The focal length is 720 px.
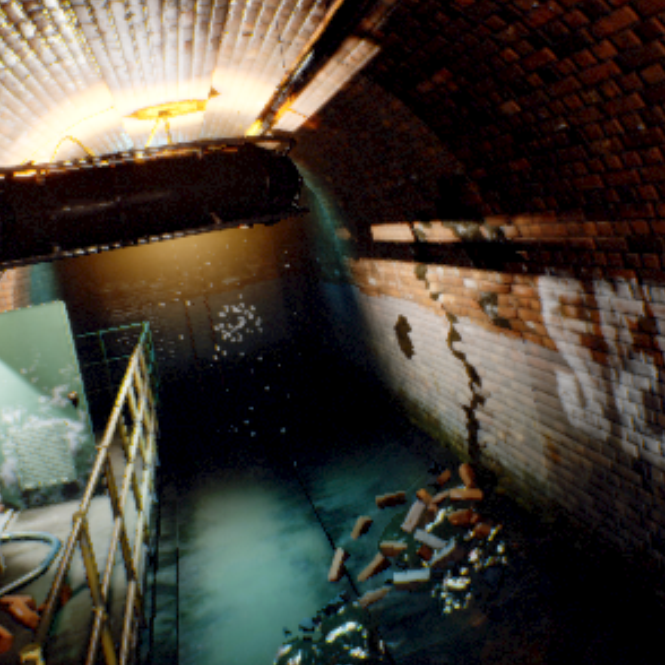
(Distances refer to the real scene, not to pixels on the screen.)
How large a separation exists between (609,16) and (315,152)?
5596mm

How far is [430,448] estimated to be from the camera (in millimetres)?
8358

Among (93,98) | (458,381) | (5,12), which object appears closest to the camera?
(5,12)

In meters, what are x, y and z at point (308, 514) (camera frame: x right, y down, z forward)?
(-0.29, 2.17, 8.86)

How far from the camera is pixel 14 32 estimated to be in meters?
3.79

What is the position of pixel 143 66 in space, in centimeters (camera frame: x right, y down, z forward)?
(-131, -185, 491)

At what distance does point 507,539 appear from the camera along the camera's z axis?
621 cm

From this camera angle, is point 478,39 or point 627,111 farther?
point 478,39

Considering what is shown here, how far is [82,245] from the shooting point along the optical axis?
4.28 metres

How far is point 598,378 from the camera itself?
4.63 meters

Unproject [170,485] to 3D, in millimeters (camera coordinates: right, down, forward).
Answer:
(-2305, 2144, 10432)

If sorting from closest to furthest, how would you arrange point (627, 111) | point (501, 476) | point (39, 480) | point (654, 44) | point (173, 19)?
point (654, 44), point (627, 111), point (173, 19), point (501, 476), point (39, 480)

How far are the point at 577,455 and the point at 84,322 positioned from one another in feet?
36.1

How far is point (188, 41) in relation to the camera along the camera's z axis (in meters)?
4.49

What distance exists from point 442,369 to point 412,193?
2.01 meters

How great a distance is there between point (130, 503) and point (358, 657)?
9.43ft

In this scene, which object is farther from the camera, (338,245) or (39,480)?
(338,245)

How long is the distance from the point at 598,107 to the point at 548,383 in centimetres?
242

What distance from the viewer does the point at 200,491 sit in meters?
10.3

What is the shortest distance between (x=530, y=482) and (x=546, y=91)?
352 centimetres

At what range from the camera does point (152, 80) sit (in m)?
5.38

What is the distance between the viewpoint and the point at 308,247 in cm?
1383
